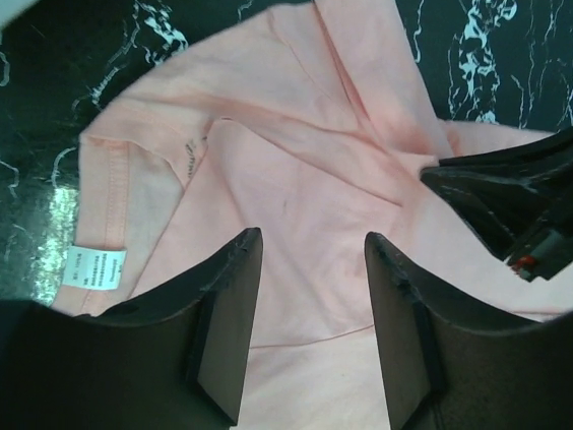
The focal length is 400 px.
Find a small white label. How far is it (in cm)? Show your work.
Position in the image: (91, 269)
Edges: (91, 289), (95, 250)
Size in the image = √((95 - 91)² + (289 - 250)²) = 39 px
Real size ≈ 2.5 cm
Distance = focal length · real size / size in the image = 400 · 2.5 / 39 = 25.6 cm
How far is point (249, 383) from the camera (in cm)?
28.7
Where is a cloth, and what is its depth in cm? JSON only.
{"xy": [293, 125], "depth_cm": 29.9}
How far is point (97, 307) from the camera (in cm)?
25.1
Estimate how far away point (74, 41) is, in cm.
24.4
